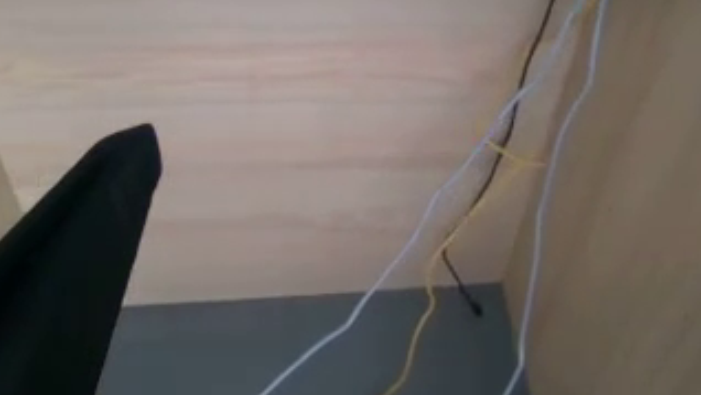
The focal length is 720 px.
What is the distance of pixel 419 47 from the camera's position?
2.822ft

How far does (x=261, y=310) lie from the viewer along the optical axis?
1.19 metres

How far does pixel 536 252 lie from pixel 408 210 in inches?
7.63

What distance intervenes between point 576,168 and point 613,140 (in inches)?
4.08

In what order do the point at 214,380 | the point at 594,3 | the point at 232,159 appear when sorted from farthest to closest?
the point at 214,380 > the point at 232,159 > the point at 594,3

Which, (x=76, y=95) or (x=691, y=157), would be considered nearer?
(x=691, y=157)

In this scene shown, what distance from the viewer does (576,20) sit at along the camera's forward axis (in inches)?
32.26

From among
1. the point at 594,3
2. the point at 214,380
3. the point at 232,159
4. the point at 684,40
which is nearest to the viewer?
the point at 684,40

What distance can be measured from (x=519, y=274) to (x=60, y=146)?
2.230 feet

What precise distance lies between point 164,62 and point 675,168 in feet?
1.85

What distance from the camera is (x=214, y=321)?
1.17 m

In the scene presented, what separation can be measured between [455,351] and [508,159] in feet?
1.10

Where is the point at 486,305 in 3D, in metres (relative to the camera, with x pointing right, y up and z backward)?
(0.220, -0.181, -1.200)

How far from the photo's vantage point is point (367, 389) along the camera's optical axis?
1.12 meters

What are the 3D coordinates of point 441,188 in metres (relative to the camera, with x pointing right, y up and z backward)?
(0.128, 0.009, -1.044)

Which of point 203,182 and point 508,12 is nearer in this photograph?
point 508,12

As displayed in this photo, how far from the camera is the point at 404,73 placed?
887mm

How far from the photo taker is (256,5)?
2.637ft

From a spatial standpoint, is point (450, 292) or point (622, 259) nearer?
point (622, 259)

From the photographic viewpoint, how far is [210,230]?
1.08m

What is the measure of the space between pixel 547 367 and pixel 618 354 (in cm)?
22.6

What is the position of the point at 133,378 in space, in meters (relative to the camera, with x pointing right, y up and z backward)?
(-0.326, -0.273, -1.116)

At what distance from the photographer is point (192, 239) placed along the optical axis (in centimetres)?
108.7
